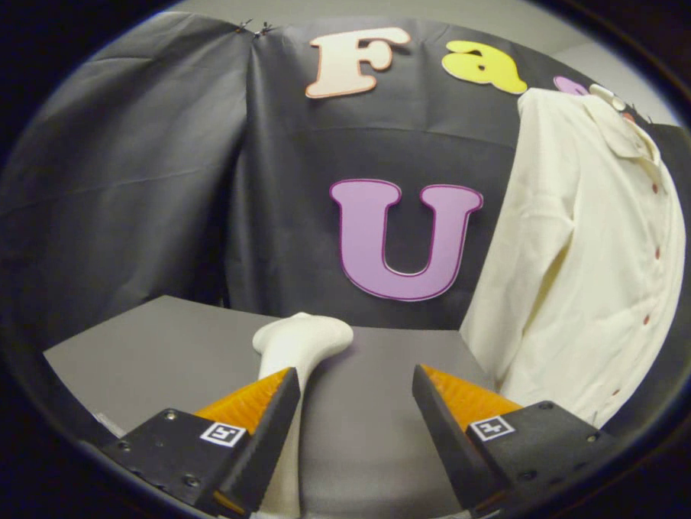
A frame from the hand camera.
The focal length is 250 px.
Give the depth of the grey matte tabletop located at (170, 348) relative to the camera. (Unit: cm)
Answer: Approximately 21.9 centimeters.
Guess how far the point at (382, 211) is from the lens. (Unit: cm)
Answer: Approximately 49.8 centimeters.
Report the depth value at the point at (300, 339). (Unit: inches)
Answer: Approximately 7.7 inches.
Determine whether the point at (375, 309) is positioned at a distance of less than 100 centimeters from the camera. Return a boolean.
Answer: True
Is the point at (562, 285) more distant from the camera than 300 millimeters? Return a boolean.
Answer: False
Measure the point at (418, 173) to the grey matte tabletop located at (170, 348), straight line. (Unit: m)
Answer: Approximately 0.533 meters.
